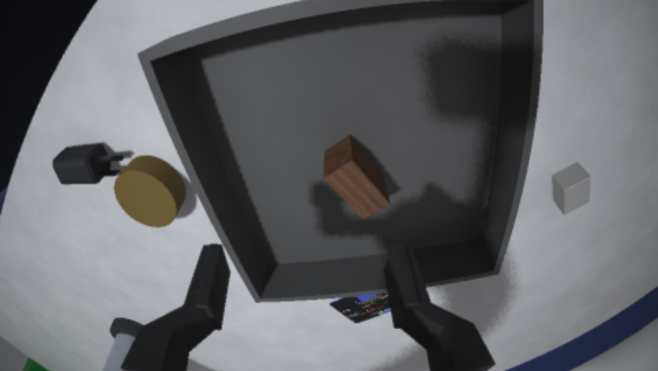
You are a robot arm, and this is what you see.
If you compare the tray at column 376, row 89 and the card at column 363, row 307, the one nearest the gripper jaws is the tray.
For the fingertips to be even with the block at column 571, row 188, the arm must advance 0.06 meters.
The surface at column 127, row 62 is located 0.17 meters from the end effector's fingertips.
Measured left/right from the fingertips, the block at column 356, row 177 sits 0.03 meters right.
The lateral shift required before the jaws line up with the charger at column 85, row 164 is 0.16 meters left.
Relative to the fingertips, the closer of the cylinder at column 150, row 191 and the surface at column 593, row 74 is the cylinder at column 150, row 191.
